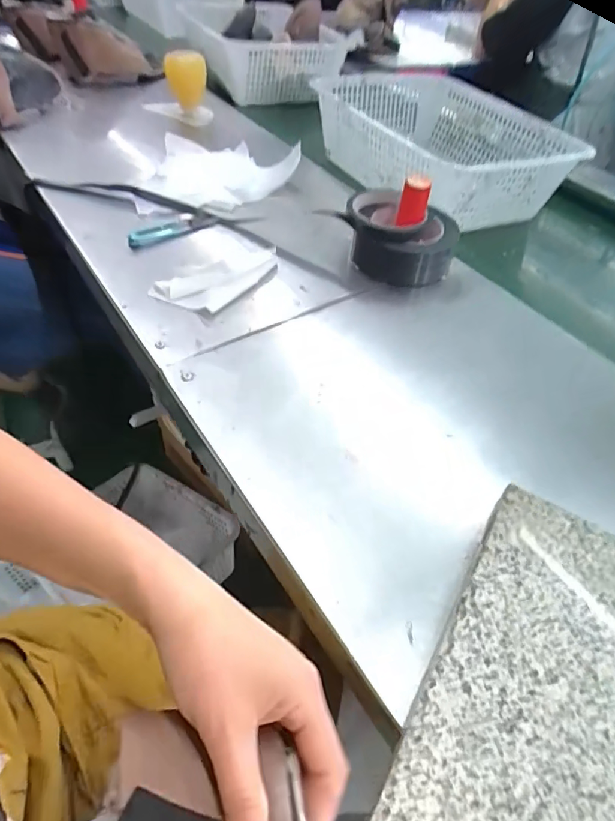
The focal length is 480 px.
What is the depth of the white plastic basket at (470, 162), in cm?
79.5
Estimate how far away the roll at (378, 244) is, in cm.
58.0
